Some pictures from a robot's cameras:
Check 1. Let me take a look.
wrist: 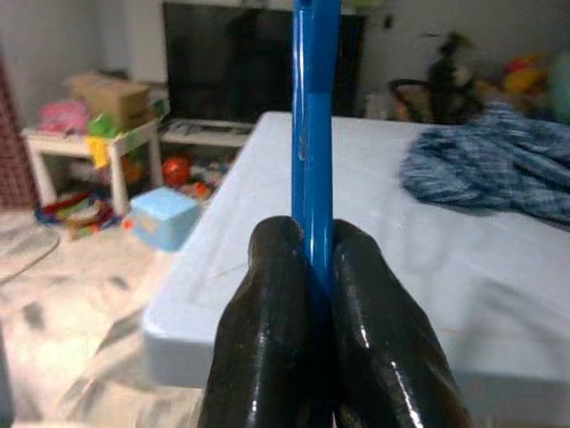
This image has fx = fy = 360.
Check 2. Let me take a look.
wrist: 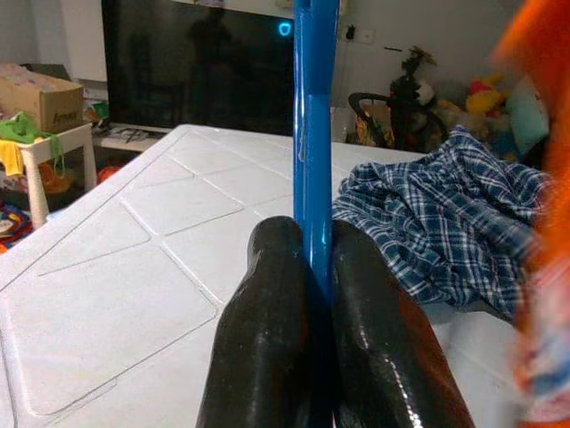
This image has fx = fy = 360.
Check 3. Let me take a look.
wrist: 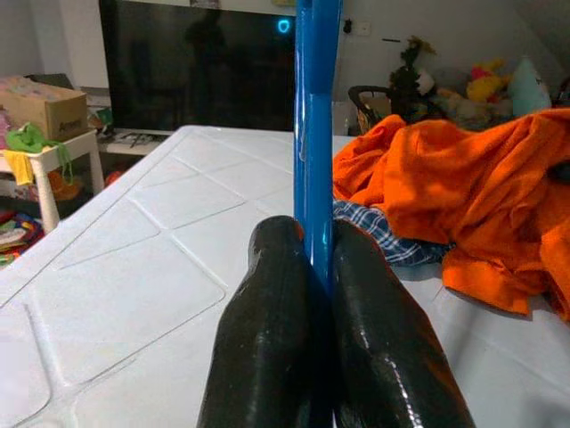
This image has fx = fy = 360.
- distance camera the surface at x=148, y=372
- 19.9 centimetres
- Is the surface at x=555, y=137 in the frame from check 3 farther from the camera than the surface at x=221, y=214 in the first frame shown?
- No
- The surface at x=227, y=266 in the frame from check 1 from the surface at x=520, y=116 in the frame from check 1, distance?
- 44.0 centimetres
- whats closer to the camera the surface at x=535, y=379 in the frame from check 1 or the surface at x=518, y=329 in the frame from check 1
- The surface at x=535, y=379 in the frame from check 1
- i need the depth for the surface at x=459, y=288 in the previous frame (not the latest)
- 28.5 centimetres
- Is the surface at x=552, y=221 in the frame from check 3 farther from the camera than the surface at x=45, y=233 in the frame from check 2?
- No
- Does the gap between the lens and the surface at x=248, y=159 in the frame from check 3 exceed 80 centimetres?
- No
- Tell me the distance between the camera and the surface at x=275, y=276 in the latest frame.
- 6.7 centimetres
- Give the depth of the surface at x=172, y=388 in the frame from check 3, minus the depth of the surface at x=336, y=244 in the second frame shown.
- 11.0 centimetres
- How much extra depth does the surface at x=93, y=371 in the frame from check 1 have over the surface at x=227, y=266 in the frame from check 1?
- 70.3 centimetres
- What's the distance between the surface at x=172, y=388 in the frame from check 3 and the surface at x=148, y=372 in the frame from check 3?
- 1.9 centimetres
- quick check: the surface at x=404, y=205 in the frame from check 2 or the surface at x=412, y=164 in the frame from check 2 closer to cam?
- The surface at x=404, y=205 in the frame from check 2
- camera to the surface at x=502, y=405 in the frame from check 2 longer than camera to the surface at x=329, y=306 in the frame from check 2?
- Yes
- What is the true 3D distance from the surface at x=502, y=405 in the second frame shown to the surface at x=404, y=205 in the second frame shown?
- 17.4 centimetres
